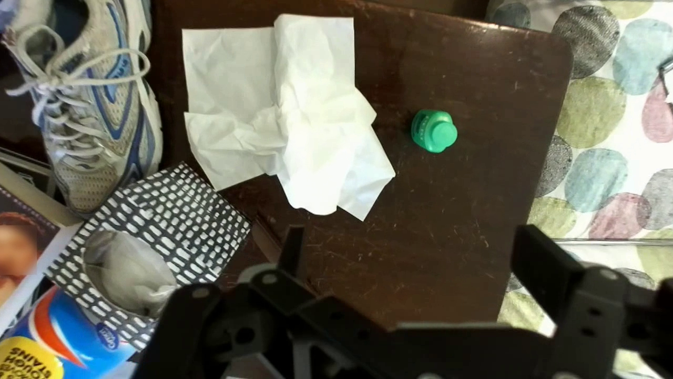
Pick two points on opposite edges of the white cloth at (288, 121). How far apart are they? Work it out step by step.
True size ≈ 19.7 cm
Edges: (189, 137), (373, 109)
Apparent size = √((373 − 189)² + (137 − 109)²) = 186 px
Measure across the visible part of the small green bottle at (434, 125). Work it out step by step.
True size ≈ 3.8 cm
Edges: (432, 152), (436, 110)
Apparent size = √((436 − 432)² + (152 − 110)²) = 42 px
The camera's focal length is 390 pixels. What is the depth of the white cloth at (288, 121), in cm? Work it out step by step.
Depth = focal length × true size / apparent size = 390 × 19.7 / 186 = 41.3 cm
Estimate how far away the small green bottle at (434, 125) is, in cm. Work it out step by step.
Depth = focal length × true size / apparent size = 390 × 3.8 / 42 = 35.3 cm
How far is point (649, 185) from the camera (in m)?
0.805
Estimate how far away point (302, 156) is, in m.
0.383
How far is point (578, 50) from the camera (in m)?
0.764
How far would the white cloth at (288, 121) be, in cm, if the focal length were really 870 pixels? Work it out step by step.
Depth = focal length × true size / apparent size = 870 × 19.7 / 186 = 92.1 cm
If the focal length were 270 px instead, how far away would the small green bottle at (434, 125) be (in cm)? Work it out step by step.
Depth = focal length × true size / apparent size = 270 × 3.8 / 42 = 24.4 cm
